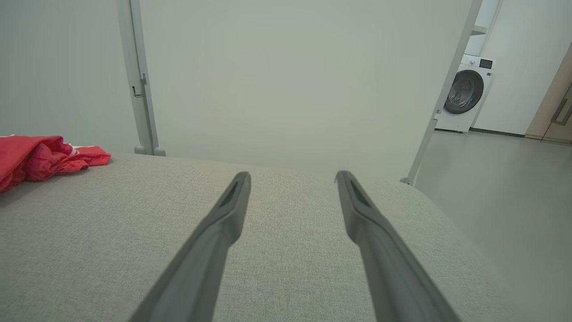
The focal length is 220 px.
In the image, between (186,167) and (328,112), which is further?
(328,112)

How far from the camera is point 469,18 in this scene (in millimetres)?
589

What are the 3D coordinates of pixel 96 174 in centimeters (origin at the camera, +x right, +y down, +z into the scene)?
(-32.4, 2.6, 36.7)

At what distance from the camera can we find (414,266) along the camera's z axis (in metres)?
0.062

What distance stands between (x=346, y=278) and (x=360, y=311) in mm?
36

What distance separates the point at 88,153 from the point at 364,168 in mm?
755

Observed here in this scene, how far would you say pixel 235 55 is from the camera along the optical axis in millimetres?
648

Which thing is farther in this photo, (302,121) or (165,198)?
(302,121)

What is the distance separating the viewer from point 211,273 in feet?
0.206

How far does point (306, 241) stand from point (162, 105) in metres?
0.670

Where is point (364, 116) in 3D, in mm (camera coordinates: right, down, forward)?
(252, -138, 712)

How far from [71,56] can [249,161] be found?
2.121 ft

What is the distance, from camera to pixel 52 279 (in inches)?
7.96

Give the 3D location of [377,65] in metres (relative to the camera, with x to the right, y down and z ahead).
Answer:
(0.267, -0.279, 0.646)

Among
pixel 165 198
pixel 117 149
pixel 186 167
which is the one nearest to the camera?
pixel 165 198

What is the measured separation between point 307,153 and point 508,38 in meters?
3.713

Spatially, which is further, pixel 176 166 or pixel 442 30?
pixel 442 30

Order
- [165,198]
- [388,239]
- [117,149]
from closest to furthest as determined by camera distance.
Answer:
[388,239] < [165,198] < [117,149]

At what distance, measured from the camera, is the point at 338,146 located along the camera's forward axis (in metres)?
0.756

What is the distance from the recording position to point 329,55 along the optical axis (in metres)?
0.640

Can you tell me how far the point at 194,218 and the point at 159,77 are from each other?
578 mm

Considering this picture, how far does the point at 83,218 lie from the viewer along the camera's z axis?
270 mm

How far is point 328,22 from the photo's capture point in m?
0.606
